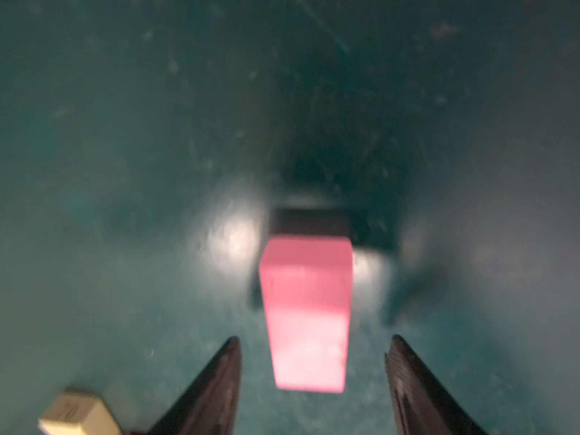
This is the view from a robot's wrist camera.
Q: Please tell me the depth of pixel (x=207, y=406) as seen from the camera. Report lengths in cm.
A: 7.8 centimetres
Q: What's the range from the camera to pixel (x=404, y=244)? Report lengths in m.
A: 0.081 metres
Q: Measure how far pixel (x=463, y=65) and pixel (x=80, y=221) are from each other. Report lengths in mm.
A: 134 millimetres
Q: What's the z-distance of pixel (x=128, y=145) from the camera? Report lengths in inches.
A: 3.2 inches
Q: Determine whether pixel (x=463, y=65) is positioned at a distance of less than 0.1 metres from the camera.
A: yes
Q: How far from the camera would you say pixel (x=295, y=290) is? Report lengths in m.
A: 0.073 metres
